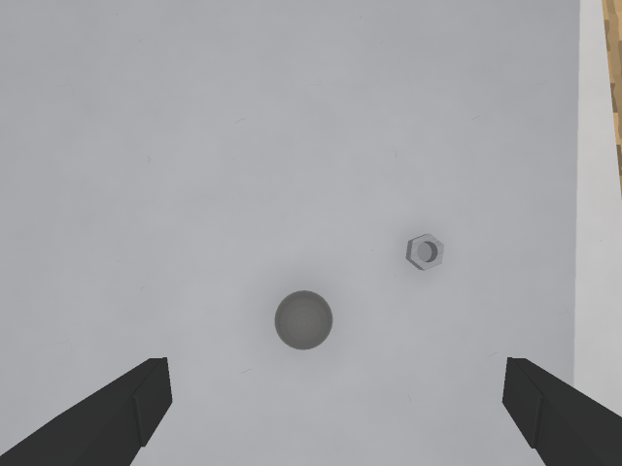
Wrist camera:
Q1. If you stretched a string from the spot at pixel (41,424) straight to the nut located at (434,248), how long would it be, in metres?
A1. 0.32 metres.

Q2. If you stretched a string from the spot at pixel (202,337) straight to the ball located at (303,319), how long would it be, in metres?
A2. 0.09 metres.

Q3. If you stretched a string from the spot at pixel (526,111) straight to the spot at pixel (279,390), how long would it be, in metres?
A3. 0.31 metres.

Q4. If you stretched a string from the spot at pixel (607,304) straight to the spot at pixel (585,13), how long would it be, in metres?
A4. 0.26 metres.

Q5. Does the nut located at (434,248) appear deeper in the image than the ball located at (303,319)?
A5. Yes.

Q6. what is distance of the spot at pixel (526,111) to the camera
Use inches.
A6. 13 inches.

